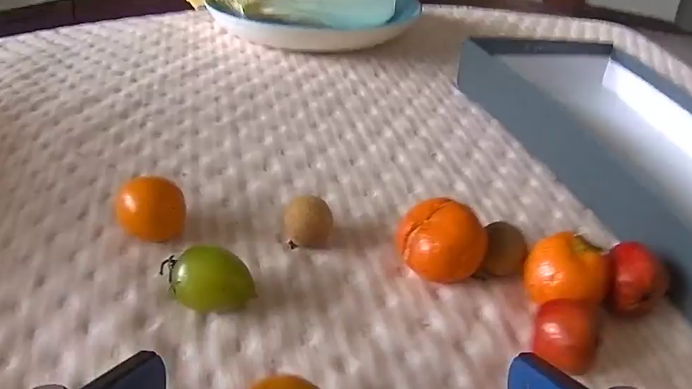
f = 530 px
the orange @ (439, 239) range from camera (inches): 8.1
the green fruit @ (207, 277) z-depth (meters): 0.187
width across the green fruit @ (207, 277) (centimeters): 2.9
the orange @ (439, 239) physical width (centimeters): 3.4
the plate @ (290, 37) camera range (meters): 0.355
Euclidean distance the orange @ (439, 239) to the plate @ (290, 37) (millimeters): 219
